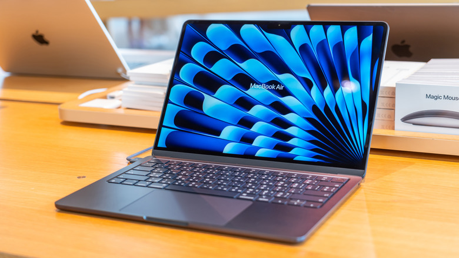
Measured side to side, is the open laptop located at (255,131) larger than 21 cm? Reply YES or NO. YES
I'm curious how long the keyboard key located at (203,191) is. Approximately 8.3 cm
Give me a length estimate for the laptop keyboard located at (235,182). Approximately 27.0 cm
